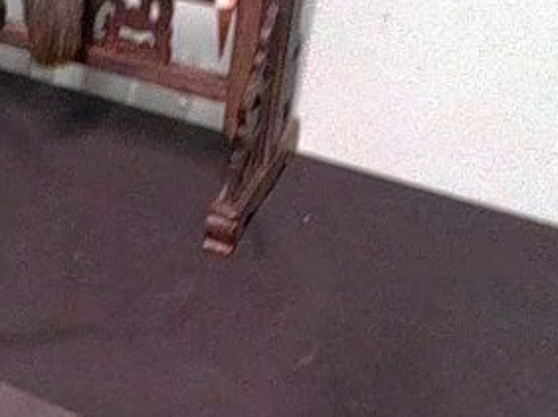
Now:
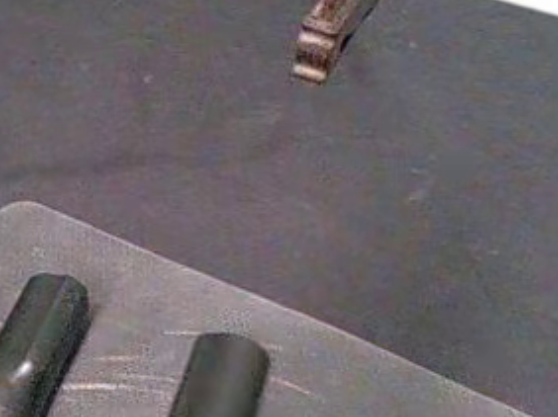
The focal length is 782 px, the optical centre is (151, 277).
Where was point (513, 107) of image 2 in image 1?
[390, 275]
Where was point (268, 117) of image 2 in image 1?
[181, 289]
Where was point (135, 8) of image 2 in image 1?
[69, 189]
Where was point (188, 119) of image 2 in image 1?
[113, 293]
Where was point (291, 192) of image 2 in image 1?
[200, 358]
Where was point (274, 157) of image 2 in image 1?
[186, 326]
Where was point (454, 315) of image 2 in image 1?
out of view
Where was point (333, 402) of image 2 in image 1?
out of view
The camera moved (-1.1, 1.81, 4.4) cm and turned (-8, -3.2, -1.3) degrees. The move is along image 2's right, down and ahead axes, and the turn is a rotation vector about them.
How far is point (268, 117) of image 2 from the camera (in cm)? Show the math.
Match in image 1: (181, 289)
Lens distortion: small
Without the rotation = (181, 289) rotated by (8, 3.2, 1.3) degrees = (226, 180)
Disparity in y = 180 - 117 = 63 px
Pixels from centre = 180 - 277 = -97 px
Depth = (focal length * move down - pixels from centre * move ahead) / disparity = (782 * 1.81 - (-97) * 4.4) / 63 = (1415.42 - (-426.8)) / 63 = 1842.22 / 63 = 29.2 cm
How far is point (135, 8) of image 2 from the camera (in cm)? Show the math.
Match in image 1: (69, 189)
Lens distortion: small
Without the rotation = (69, 189) rotated by (8, 3.2, 1.3) degrees = (115, 75)
Disparity in y = 75 - 8 = 67 px
Pixels from centre = 75 - 277 = -202 px
Depth = (focal length * move down - pixels from centre * move ahead) / disparity = (782 * 1.81 - (-202) * 4.4) / 67 = (1415.42 - (-888.8)) / 67 = 2304.22 / 67 = 34.4 cm
